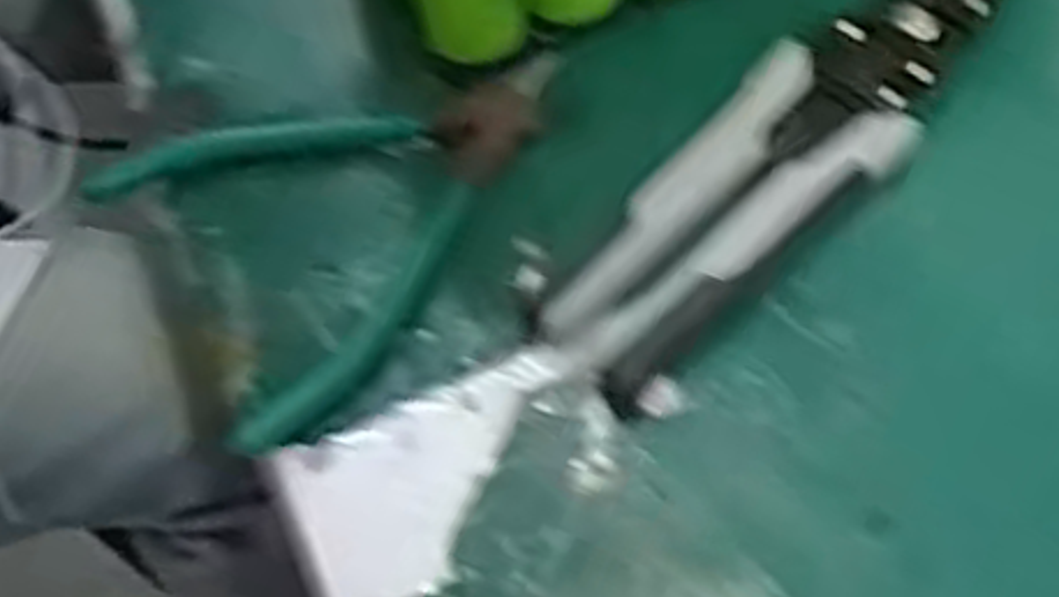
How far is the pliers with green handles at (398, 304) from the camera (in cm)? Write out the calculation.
Edges: (557, 56), (237, 445)
Physical size ≈ 15.4 cm
Apparent size = sqrt((557 - 237)^2 + (445 - 56)^2) = 504 px
Focal length ≈ 1620 px
Distance = focal length * physical size / apparent size = 1620 * 15.4 / 504 = 49.5 cm
